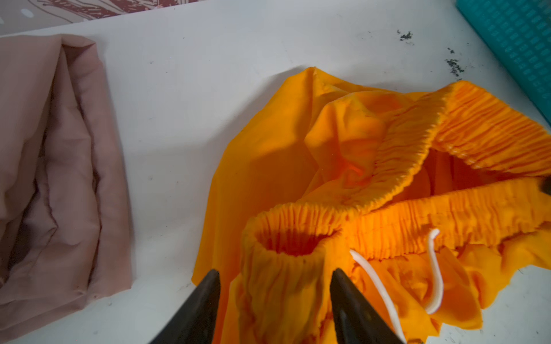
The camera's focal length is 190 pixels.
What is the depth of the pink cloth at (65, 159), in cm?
17.0
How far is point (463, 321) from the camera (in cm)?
12.9
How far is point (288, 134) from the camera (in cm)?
19.9
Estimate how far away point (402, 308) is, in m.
0.13
